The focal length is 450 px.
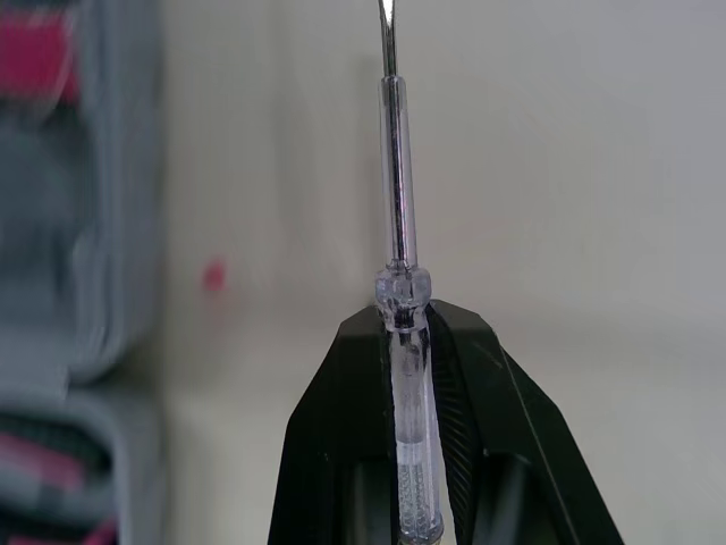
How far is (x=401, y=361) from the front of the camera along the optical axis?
0.09m

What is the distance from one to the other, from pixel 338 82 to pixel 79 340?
0.312 ft

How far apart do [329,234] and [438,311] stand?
39 millimetres

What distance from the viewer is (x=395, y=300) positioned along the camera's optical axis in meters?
0.10

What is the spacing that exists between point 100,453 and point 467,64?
0.14 m

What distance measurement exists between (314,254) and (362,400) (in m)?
0.06

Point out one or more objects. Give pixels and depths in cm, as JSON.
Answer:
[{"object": "screwdriver", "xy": [395, 227], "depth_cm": 10.8}, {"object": "tool case", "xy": [78, 227], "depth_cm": 11.2}]

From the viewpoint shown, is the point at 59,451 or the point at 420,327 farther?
the point at 59,451

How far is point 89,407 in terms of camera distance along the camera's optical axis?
0.401ft

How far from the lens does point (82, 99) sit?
0.10 meters

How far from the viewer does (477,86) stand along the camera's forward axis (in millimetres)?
103

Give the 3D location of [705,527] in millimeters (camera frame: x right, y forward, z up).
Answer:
(88, 115, -66)

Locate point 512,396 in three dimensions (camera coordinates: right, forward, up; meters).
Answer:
(0.022, 0.067, -0.018)

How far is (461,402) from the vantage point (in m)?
0.07

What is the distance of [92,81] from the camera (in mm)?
102

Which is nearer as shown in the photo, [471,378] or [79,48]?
[471,378]

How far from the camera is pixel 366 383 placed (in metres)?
0.07

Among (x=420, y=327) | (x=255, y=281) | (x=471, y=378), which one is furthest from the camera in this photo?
(x=255, y=281)
